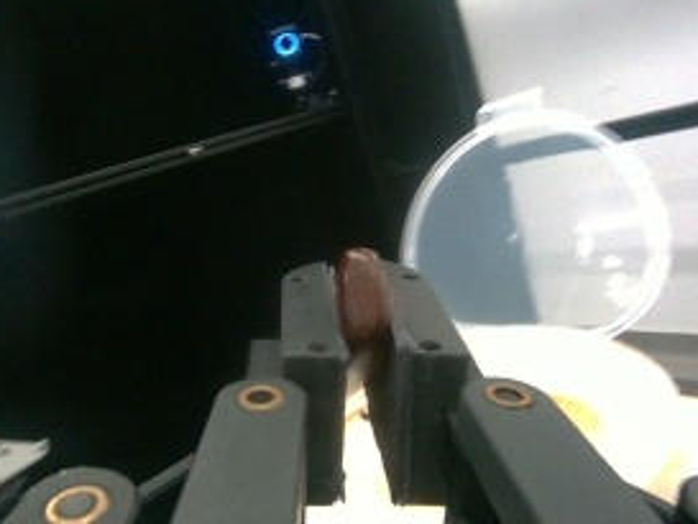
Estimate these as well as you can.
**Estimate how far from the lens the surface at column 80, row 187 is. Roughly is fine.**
The distance between the lens and the surface at column 80, row 187 is 1.1 metres.

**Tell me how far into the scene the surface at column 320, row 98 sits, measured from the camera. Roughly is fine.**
The distance from the camera to the surface at column 320, row 98 comes out to 1.5 metres.

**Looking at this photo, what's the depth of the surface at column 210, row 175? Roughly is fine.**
The distance from the camera to the surface at column 210, row 175 is 1.3 metres.

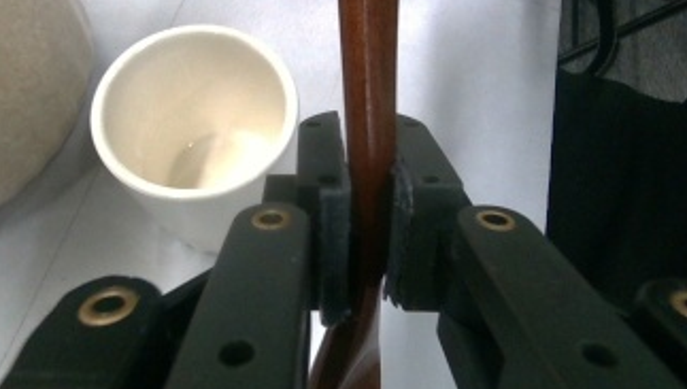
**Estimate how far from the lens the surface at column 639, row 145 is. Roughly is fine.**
The distance between the lens and the surface at column 639, row 145 is 0.3 metres.

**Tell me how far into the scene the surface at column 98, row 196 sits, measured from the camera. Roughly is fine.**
The distance from the camera to the surface at column 98, row 196 comes out to 0.2 metres.

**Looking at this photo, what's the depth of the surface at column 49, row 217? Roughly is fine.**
The distance from the camera to the surface at column 49, row 217 is 0.2 metres.

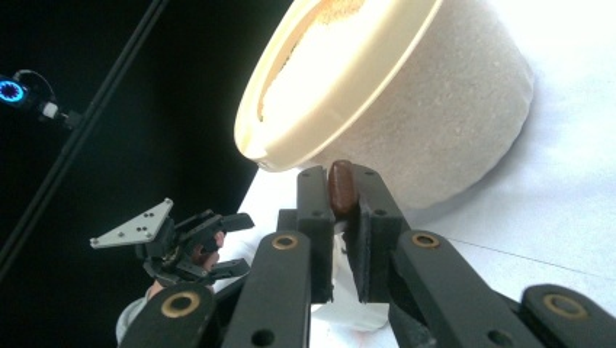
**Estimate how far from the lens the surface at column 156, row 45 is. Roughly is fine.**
The distance between the lens and the surface at column 156, row 45 is 1.1 metres.

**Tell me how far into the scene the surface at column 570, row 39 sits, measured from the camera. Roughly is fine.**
The distance from the camera to the surface at column 570, row 39 comes out to 0.2 metres.

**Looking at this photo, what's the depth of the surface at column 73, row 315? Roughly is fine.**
The distance from the camera to the surface at column 73, row 315 is 1.0 metres.

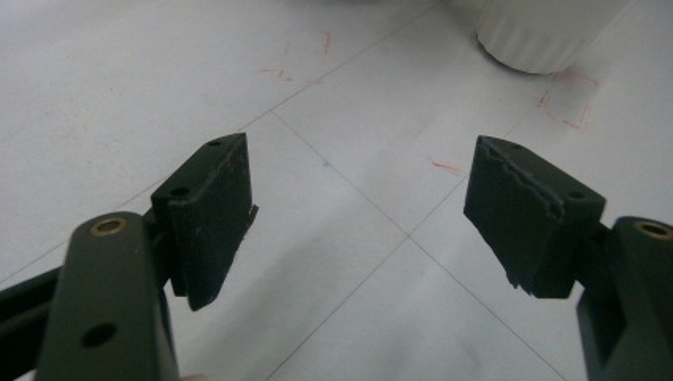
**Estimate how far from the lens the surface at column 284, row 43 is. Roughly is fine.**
The distance between the lens and the surface at column 284, row 43 is 0.2 metres.

